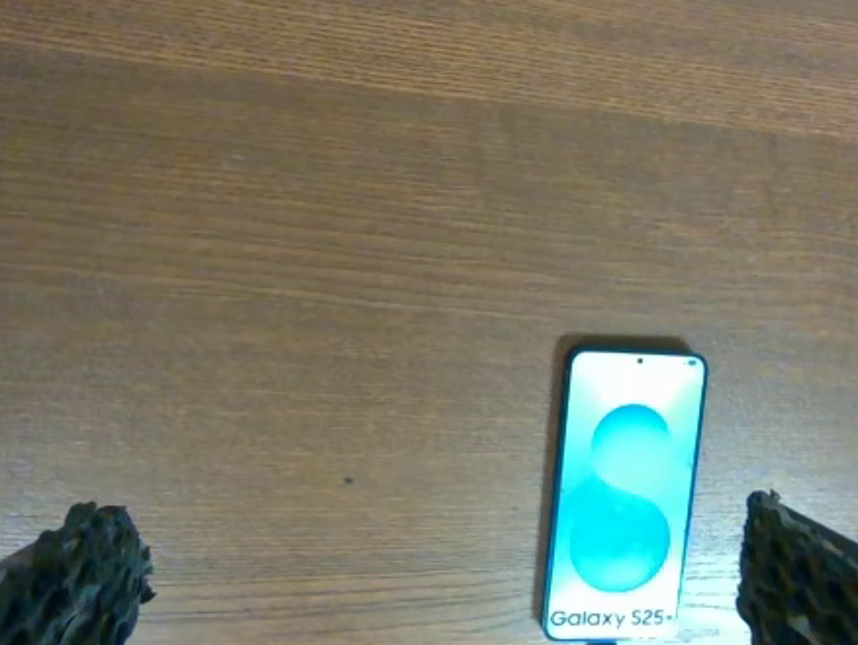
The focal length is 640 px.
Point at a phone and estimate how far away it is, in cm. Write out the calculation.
Location: (633, 391)
Opposite edges: (555, 489), (690, 502)
Apparent span = √((690 − 555)² + (502 − 489)²) = 136 px
Physical span ≈ 7.4 cm
Depth = focal length × physical span ÷ apparent span = 640 × 7.4 ÷ 136 = 34.8 cm
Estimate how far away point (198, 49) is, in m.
0.287
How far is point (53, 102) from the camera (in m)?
0.280
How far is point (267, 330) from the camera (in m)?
0.304
